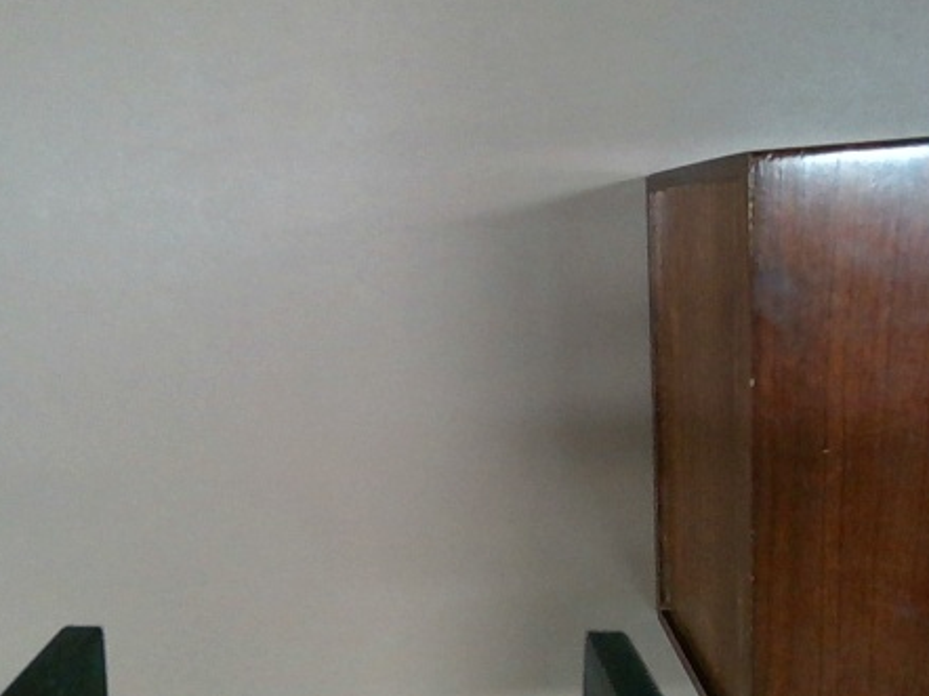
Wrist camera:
<question>Lateral offset direction of the block at column 858, row 295 relative to the TCP: left or right?</question>
<answer>Right</answer>
<question>The block at column 858, row 295: how far in front of the fingers, along the direction the hand points?</question>
<answer>24.0 centimetres</answer>
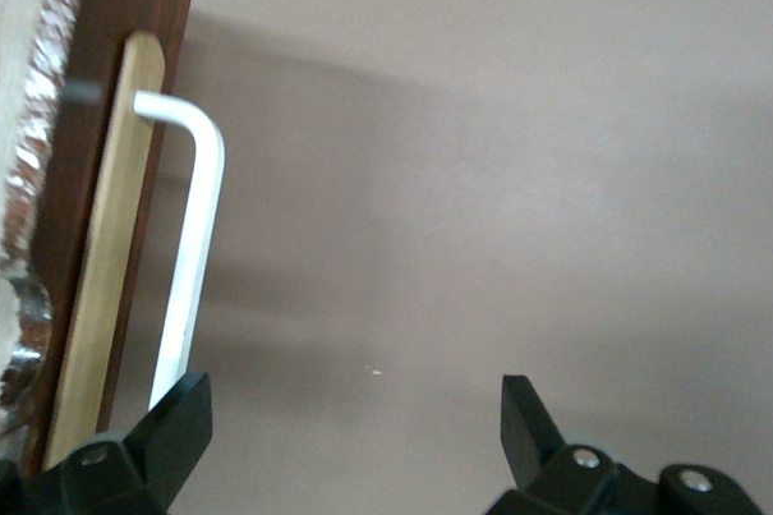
<question>Lateral offset direction of the white handle at column 157, row 106 relative to the TCP: left or right?</question>
<answer>Left</answer>
